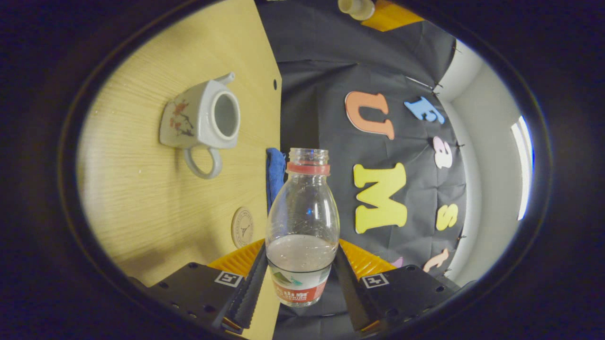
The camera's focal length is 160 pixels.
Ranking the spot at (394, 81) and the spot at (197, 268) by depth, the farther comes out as the spot at (394, 81).
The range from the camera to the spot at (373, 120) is 746 millimetres.
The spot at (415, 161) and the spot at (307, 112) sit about 692 millimetres from each other.
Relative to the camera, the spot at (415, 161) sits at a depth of 709 millimetres.
